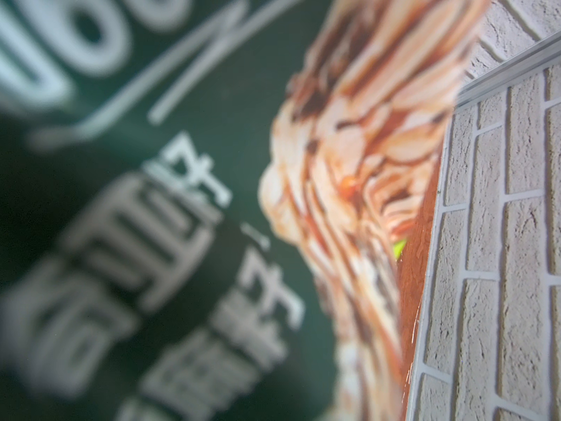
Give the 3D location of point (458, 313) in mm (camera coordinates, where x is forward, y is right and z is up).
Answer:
(383, 259, -141)

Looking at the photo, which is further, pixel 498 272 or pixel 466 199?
pixel 466 199

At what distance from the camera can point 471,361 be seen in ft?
1.14

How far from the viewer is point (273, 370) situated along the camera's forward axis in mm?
61

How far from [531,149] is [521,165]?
0.02 m

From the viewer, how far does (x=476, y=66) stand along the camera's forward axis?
0.49 m

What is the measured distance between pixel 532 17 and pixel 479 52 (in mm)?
65

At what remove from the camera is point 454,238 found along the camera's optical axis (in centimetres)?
43.5

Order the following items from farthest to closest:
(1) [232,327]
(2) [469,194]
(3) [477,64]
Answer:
(3) [477,64] → (2) [469,194] → (1) [232,327]

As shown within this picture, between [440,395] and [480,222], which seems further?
[480,222]

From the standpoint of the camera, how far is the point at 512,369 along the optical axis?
312 millimetres

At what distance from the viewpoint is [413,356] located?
0.38 meters

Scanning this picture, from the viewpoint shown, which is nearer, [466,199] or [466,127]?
[466,199]

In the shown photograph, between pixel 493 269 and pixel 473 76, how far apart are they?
1.163 ft

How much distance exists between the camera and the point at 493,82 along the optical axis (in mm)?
467

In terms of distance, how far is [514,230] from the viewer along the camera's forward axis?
36.8 centimetres

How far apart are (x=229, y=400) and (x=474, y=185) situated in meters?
0.52

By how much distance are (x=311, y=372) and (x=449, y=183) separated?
1.722 ft

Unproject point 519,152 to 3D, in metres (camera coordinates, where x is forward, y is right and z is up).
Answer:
(0.407, 0.363, 0.084)

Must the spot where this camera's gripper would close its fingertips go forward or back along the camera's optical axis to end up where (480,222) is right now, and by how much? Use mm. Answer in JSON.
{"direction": "forward", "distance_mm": 317}

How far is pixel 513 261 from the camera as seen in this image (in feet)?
1.16

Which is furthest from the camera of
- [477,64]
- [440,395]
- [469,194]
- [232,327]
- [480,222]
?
[477,64]

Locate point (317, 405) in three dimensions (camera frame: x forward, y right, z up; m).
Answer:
(0.065, 0.009, -0.048)

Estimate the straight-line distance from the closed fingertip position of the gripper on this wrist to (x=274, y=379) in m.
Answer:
0.04

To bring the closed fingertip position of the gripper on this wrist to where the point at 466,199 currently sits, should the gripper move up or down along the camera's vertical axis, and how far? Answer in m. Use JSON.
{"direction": "up", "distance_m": 0.067}

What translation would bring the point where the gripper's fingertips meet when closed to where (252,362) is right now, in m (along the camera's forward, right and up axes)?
(-0.037, 0.003, 0.015)

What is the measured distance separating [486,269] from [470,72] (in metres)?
0.35
